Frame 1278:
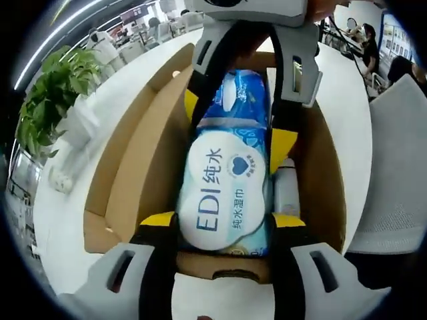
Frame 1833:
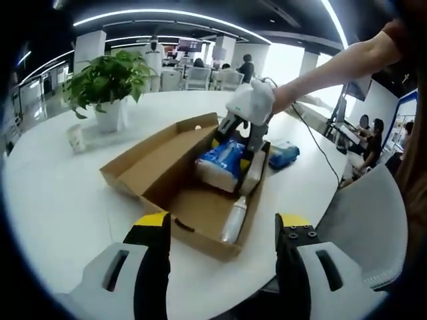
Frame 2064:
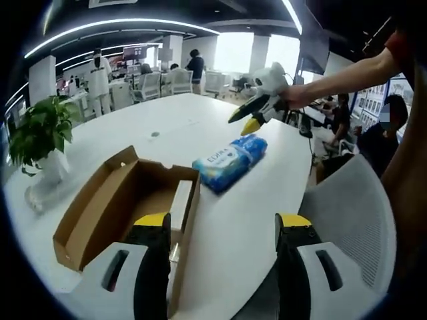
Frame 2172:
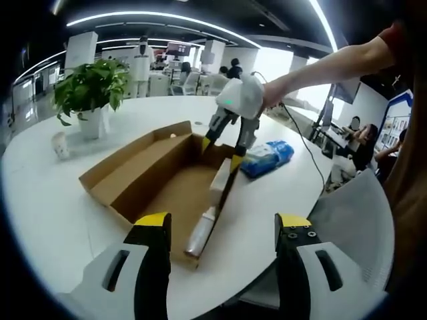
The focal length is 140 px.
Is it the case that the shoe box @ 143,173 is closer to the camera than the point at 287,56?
Yes
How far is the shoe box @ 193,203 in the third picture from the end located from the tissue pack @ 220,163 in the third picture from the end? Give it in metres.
Around 0.098 meters
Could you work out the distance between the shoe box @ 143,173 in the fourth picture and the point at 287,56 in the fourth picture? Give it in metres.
Around 5.914 meters
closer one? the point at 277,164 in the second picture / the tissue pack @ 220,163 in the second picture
The tissue pack @ 220,163 in the second picture
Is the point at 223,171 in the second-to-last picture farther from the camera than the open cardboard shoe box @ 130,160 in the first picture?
Yes
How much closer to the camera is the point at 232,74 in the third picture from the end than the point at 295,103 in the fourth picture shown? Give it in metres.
1.378 meters
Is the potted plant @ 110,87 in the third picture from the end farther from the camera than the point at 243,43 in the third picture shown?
No
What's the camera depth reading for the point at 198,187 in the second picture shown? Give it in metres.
Around 0.311 meters
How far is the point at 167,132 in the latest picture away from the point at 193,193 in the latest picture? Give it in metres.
Around 0.213 meters
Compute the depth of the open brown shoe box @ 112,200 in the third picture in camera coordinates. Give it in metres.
Around 0.198 meters
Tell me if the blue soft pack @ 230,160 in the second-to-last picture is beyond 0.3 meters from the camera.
Yes
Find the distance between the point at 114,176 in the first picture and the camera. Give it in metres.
Around 0.187 meters
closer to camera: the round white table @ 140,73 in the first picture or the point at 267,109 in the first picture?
The point at 267,109 in the first picture
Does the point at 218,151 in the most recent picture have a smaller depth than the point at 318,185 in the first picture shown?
No
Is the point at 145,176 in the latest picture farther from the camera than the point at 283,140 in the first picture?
Yes
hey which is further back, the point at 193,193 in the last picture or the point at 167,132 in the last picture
The point at 167,132 in the last picture
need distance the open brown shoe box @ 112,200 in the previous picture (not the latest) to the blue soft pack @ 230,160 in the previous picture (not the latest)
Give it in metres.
Around 0.289 meters
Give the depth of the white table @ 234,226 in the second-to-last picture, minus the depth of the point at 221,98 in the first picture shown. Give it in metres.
0.107 meters
